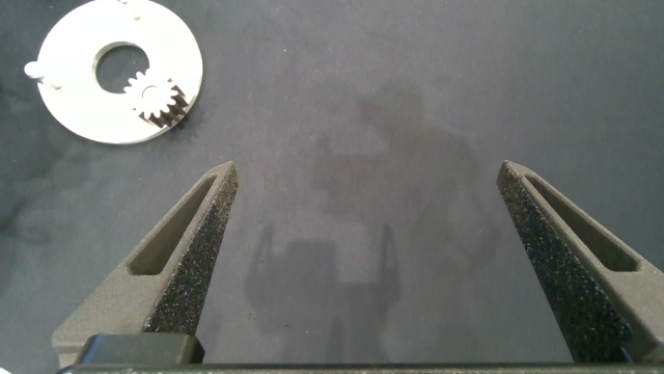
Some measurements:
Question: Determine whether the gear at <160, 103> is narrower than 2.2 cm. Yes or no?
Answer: No

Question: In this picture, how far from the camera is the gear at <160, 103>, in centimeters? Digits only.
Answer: 28.4

